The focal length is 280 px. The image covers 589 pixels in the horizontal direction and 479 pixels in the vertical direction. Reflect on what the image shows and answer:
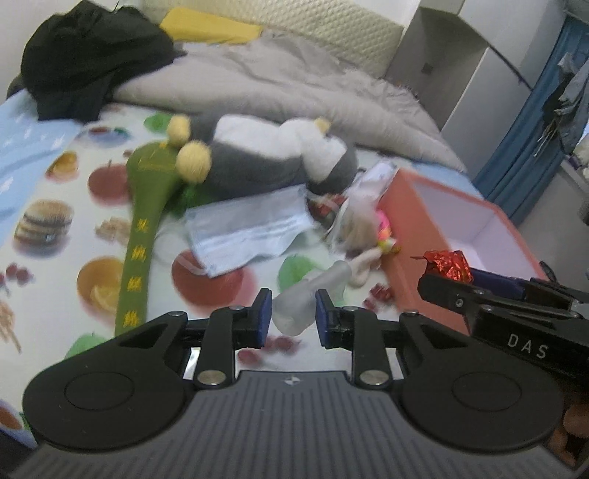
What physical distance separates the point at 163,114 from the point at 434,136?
1091 millimetres

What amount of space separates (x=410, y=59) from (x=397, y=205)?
1.999m

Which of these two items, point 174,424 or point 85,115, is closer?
point 174,424

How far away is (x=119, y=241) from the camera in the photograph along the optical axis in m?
0.293

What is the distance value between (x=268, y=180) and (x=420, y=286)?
0.806 ft

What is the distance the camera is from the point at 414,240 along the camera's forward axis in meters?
0.360

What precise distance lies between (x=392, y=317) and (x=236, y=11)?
6.296 feet

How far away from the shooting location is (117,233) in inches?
11.81

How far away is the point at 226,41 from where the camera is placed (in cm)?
125.4

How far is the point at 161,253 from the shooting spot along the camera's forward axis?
307 mm

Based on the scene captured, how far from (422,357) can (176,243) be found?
0.320 meters

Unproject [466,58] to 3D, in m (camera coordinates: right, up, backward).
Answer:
(1.268, 1.273, -1.435)

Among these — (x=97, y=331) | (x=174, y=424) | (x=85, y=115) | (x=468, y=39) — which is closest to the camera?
(x=174, y=424)

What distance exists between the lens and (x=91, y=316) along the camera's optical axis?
0.217 m

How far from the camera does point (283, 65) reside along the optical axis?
85.7 centimetres

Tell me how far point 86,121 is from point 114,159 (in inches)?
7.17

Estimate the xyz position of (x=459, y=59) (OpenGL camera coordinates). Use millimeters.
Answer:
(1246, 1302, -1505)

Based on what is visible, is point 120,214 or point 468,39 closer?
point 120,214

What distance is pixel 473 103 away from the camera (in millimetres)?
1577

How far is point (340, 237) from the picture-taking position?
0.406 metres

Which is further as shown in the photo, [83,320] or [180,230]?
[180,230]

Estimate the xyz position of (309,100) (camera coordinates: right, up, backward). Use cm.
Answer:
(3.8, 33.0, -63.9)

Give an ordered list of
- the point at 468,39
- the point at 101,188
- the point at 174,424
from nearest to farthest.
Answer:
the point at 174,424 → the point at 101,188 → the point at 468,39
